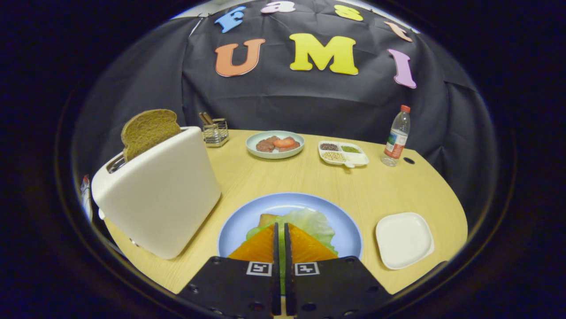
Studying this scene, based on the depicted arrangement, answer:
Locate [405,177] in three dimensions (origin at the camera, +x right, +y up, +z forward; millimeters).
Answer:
(369, -55, 326)

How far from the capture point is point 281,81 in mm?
621

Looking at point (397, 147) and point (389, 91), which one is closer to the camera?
point (397, 147)

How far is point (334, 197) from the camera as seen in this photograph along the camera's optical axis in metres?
0.274

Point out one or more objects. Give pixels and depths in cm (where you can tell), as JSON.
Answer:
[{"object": "greens", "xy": [309, 221]}, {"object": "toaster", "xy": [163, 195]}, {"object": "bread", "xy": [267, 218], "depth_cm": 19.0}]

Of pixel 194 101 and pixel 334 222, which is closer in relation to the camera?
pixel 334 222

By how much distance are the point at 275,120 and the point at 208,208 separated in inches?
24.69

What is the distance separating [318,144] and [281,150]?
0.142 metres

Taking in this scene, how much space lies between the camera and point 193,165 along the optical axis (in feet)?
0.582

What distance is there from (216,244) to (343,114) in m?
0.766

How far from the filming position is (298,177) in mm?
341

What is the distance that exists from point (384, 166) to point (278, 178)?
346mm

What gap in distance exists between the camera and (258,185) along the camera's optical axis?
30.9cm

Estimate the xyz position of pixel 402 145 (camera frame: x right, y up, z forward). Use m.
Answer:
(0.367, 0.060, 0.340)

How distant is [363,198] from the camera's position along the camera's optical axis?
0.878 feet

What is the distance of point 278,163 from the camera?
0.404m

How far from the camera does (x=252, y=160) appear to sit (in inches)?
16.43
